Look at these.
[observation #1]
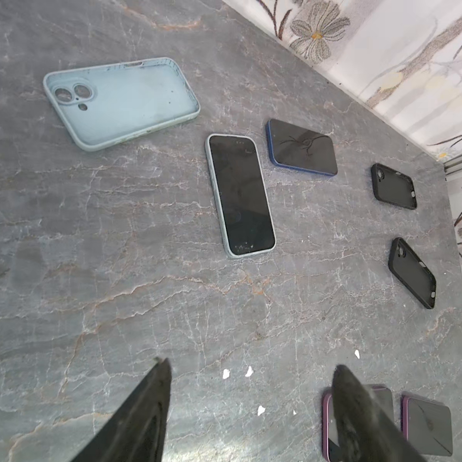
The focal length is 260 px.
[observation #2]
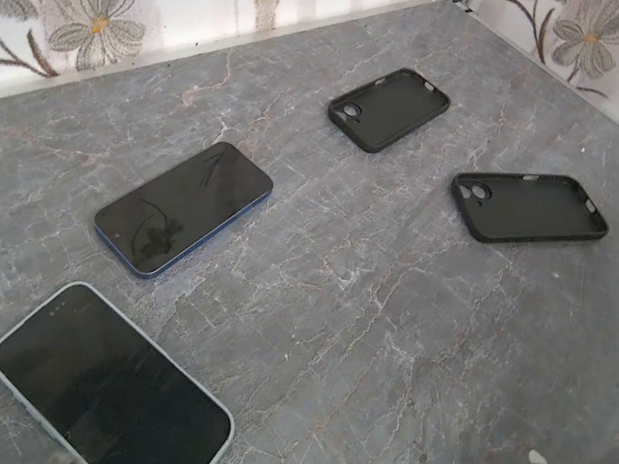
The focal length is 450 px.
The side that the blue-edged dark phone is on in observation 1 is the right.
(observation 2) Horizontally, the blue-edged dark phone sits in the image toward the left.
